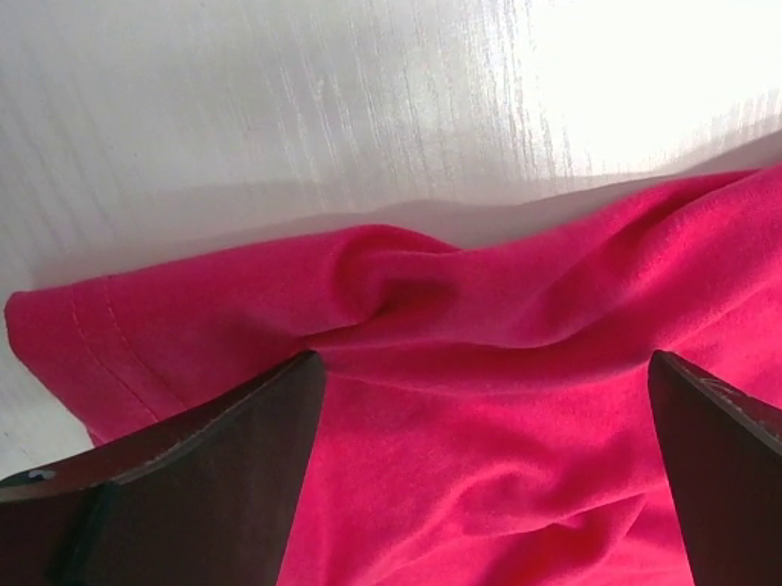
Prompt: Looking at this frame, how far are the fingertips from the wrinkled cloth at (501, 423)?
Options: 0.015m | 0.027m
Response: 0.027m

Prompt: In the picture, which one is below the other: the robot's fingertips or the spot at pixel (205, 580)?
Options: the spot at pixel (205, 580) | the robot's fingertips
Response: the spot at pixel (205, 580)

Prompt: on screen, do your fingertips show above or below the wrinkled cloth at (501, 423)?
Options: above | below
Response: above

